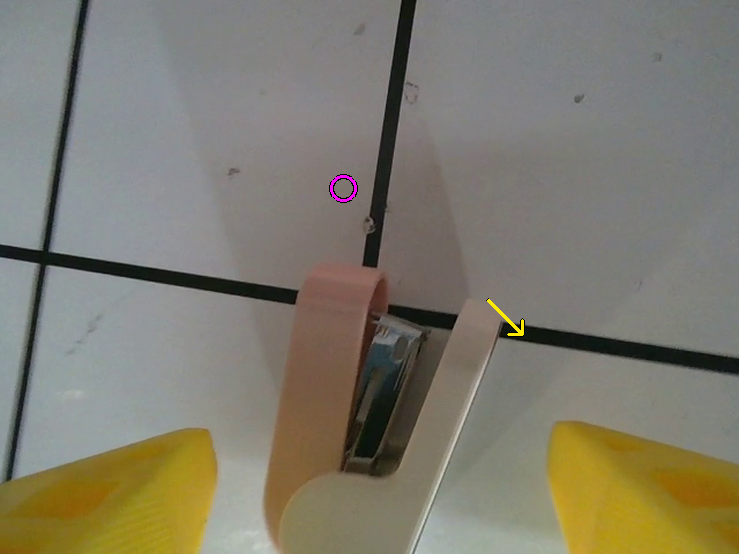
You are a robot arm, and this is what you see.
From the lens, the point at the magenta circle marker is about 118 mm away.
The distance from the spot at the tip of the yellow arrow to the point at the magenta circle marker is 57 mm.
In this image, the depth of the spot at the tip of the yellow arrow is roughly 108 mm.
